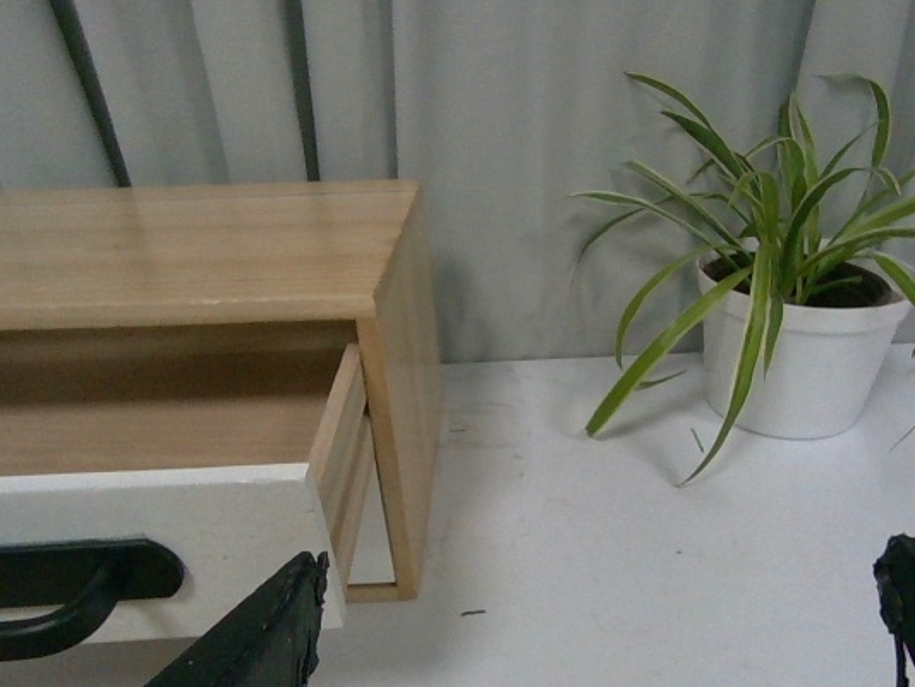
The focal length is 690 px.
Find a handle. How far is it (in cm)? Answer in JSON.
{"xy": [55, 586], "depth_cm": 24.3}
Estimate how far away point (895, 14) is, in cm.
53.3
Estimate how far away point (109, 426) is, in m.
0.384
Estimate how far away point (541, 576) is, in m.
0.462
